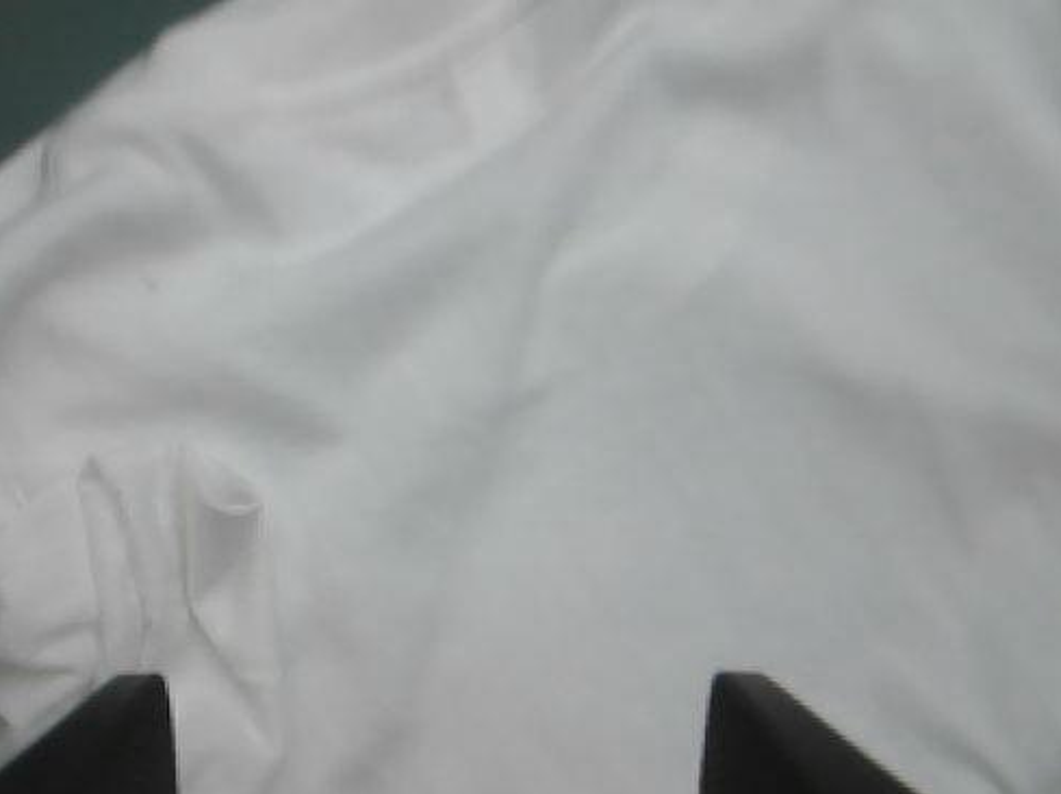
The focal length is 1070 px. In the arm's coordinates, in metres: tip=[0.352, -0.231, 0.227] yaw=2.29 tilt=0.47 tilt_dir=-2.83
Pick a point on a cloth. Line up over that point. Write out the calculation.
Cloth: pixel (430, 380)
Going straight down, the gripper lands at: (335, 641)
Offset right in the picture ≈ 0.024 m
Offset up in the picture ≈ 0.060 m
Picture right, in the arm's axes = (cos(yaw), sin(yaw)) = (cos(2.29), sin(2.29)) = (-0.659, 0.752)
Picture up, in the arm's axes = (-sin(yaw), cos(yaw)) = (-0.752, -0.659)
Move = offset right · picture right + offset up · picture up = 0.024 · (-0.659, 0.752) + 0.060 · (-0.752, -0.659) = (-0.061, -0.021) m
Target = tip + move = (0.352, -0.231) + (-0.061, -0.021) = (0.291, -0.252) m
Distance to move = √((-0.061)² + (-0.021)²) = 0.065 m
Lined up already (within 0.02 m)? 0.065 ≥ 0.02, so no
